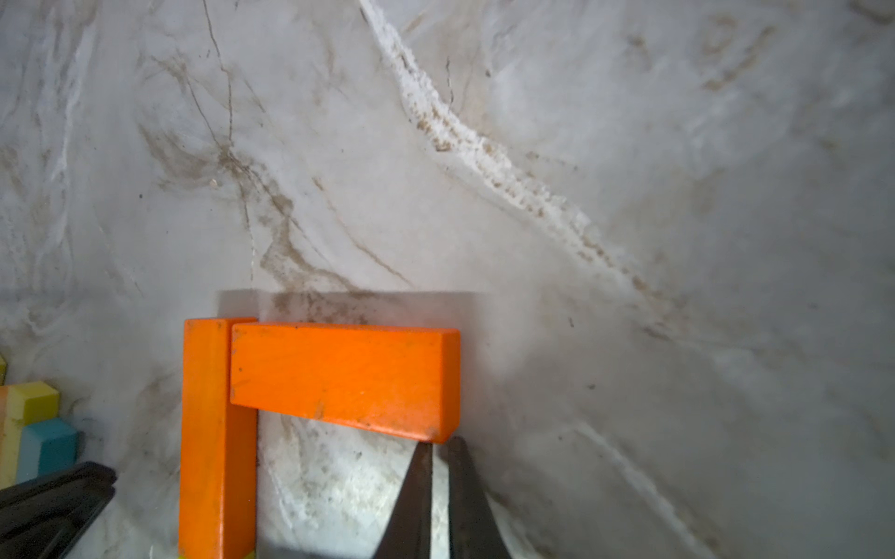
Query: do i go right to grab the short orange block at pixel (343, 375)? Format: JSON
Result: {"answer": false}
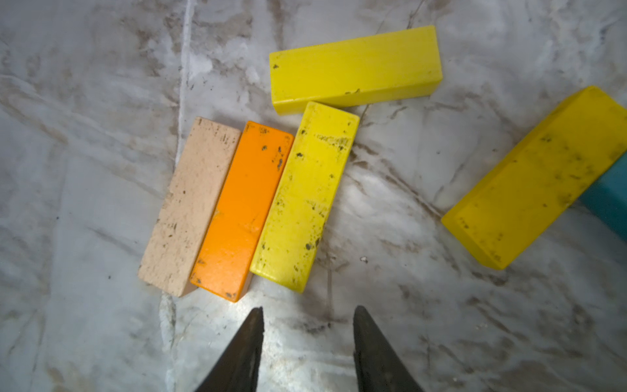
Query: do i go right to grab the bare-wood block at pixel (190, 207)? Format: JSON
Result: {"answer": false}
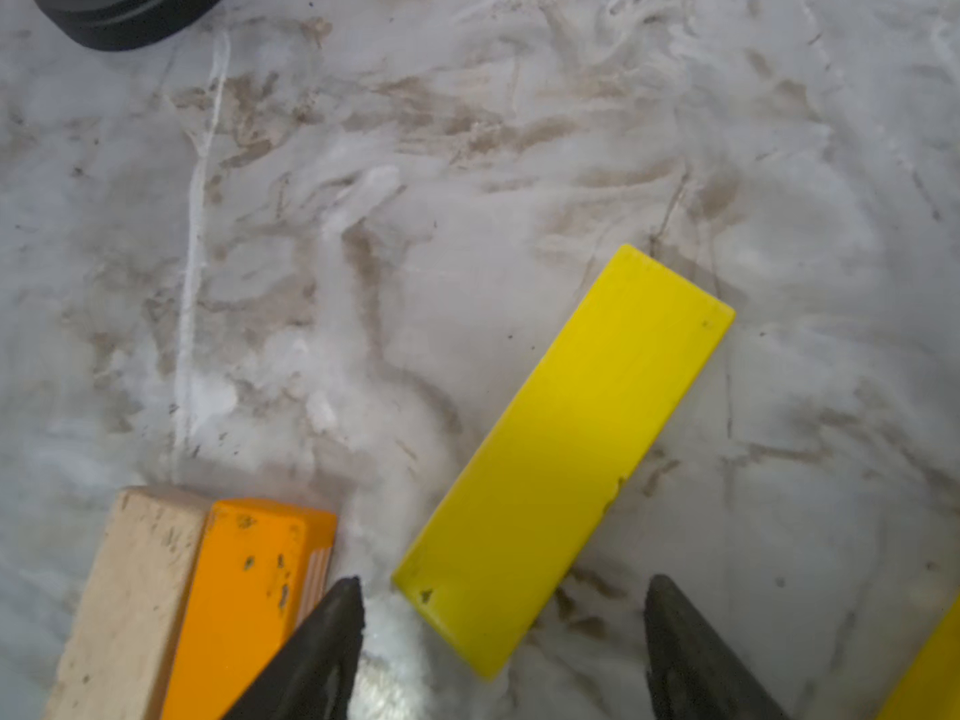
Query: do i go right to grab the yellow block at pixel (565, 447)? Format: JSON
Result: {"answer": true}
